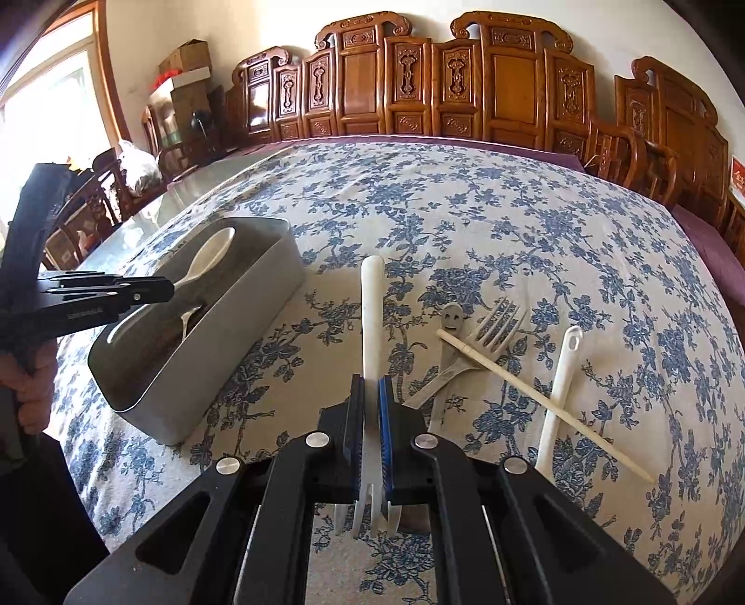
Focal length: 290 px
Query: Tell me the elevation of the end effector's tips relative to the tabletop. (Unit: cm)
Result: The tips are 4.3 cm up.
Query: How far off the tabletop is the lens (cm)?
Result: It's 16.2 cm up.
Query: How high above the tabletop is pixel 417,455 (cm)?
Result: It's 7.8 cm up.
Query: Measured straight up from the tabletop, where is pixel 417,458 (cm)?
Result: It's 7.8 cm up.
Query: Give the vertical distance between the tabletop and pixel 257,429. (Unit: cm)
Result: It's 0.0 cm up.
